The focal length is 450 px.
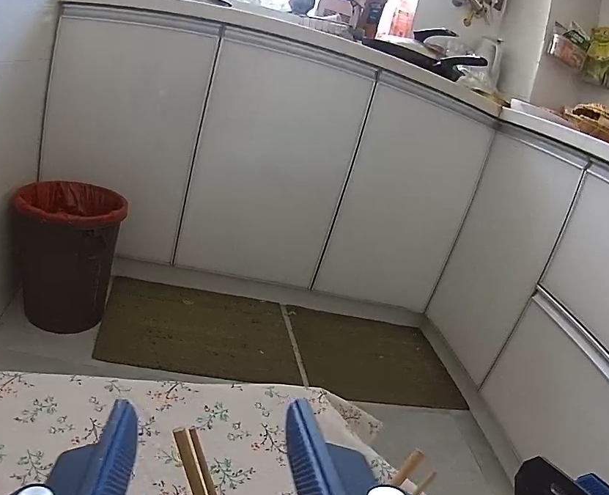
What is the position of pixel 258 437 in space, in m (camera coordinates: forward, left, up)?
(0.492, 0.049, -0.220)

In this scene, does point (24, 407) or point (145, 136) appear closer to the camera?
point (24, 407)

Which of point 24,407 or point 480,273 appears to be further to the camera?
point 480,273

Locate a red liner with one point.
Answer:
(70, 200)

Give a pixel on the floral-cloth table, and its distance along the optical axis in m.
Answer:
(9, 454), 0.348 m

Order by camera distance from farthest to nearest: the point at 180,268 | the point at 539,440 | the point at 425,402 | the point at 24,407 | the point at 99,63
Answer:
the point at 180,268 > the point at 425,402 > the point at 99,63 > the point at 539,440 > the point at 24,407

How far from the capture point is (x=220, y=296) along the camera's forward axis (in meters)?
1.29

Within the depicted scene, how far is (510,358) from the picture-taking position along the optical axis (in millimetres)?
1024

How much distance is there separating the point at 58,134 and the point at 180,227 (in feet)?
1.34

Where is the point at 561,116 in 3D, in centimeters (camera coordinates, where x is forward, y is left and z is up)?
(133.1, -90.1, 46.3)

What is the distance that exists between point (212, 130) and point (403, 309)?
81.0cm

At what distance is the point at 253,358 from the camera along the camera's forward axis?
1.08 metres

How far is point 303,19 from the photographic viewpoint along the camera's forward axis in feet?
4.87

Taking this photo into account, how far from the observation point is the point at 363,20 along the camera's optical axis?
1.54 metres

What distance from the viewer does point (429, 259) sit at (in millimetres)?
1365

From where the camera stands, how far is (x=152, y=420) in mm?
459

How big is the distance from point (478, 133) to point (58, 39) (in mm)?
1142

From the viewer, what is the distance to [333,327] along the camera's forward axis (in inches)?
52.63

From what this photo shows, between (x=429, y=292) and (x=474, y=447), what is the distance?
1.758 feet
